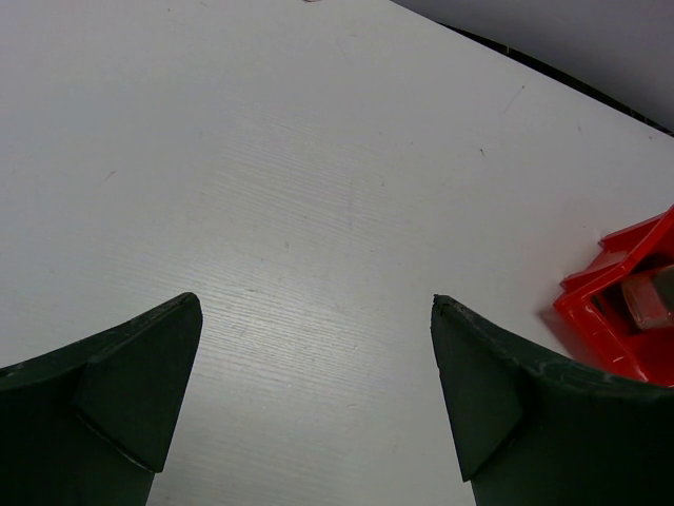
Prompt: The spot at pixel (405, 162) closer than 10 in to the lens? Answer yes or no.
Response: no

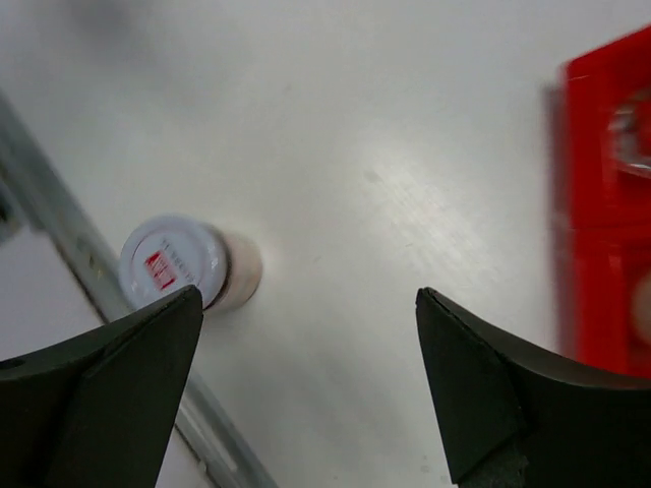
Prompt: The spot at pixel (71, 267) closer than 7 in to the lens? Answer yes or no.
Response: no

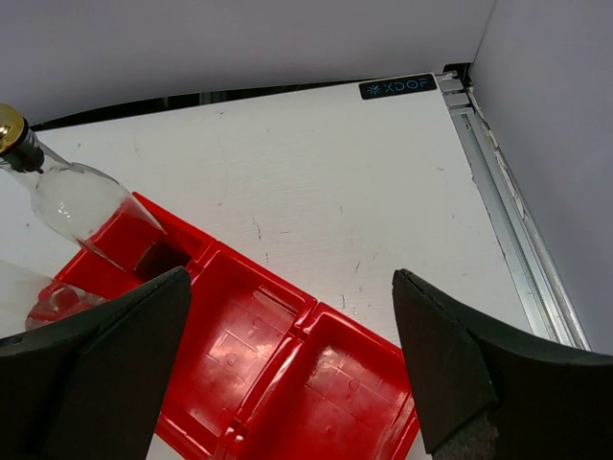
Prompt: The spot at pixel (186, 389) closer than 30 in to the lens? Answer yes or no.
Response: yes

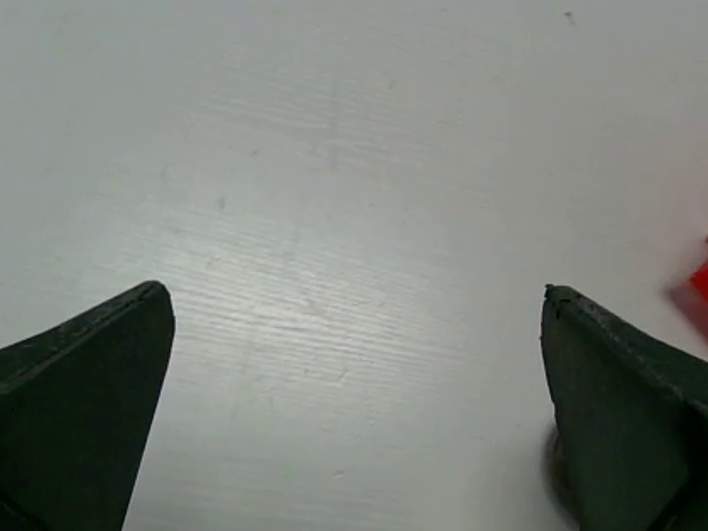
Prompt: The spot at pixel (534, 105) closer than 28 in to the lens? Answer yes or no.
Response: yes

